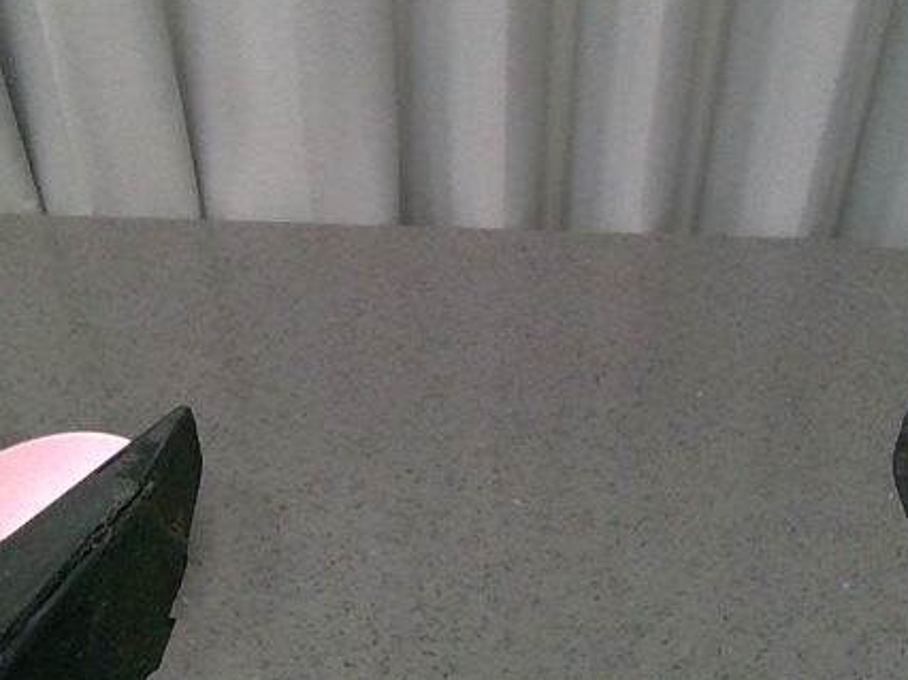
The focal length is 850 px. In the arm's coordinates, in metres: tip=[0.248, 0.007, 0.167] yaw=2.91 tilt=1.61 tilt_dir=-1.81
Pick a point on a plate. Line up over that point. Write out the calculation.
Plate: at (18, 482)
Spot straight below the gripper: below the image
Gap right in the image ≈ -0.245 m
Gap up in the image ≈ 0.251 m
Image right, in the arm's axes = (cos(yaw), sin(yaw)) = (cos(2.91), sin(2.91)) = (-0.973, 0.230)
Image up, in the arm's axes = (-sin(yaw), cos(yaw)) = (-0.230, -0.973)
Move = gap right · image right + gap up · image up = -0.245 · (-0.973, 0.230) + 0.251 · (-0.230, -0.973) = (0.181, -0.301) m
Target = tip + move = (0.248, 0.007) + (0.181, -0.301) = (0.429, -0.294) m
Distance to move = √(0.181² + (-0.301)²) = 0.351 m
Lined up already (within 0.02 m)? 0.351 ≥ 0.02, so no
